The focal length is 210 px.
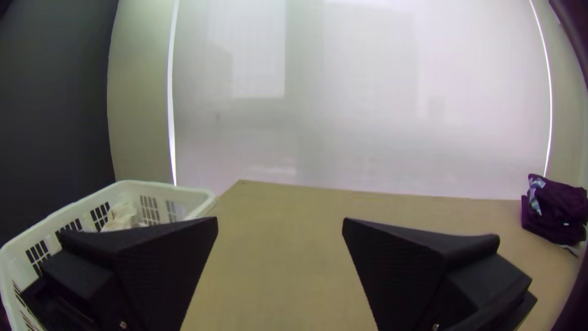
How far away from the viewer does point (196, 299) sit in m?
0.21

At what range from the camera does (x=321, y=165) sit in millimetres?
674

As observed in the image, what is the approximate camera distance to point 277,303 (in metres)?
0.21

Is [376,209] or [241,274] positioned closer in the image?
[241,274]

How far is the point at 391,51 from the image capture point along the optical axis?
52.9cm

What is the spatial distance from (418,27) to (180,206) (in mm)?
935

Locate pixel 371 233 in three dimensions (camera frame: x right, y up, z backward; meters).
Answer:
(0.039, -0.027, -0.080)

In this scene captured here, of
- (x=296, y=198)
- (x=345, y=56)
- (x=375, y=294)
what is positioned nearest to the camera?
(x=375, y=294)

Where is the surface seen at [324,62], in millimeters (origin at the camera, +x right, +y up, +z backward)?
(143, 334, -592)

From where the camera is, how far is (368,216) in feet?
1.37

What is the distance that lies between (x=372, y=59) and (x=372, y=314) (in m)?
0.66

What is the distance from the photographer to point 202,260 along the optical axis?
0.09m

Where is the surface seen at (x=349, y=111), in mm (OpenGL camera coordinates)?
(218, 180, -613)

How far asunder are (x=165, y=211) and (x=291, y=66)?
58.4 centimetres

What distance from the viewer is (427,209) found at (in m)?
0.43

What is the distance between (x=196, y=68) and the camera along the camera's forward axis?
694mm

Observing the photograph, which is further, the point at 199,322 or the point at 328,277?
the point at 328,277

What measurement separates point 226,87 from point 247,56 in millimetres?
131

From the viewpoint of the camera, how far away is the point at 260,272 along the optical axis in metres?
0.27

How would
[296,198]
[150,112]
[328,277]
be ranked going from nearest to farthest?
[328,277] → [296,198] → [150,112]

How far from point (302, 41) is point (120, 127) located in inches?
38.83

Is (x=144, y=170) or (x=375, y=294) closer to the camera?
(x=375, y=294)

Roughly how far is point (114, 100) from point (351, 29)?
118.2 cm
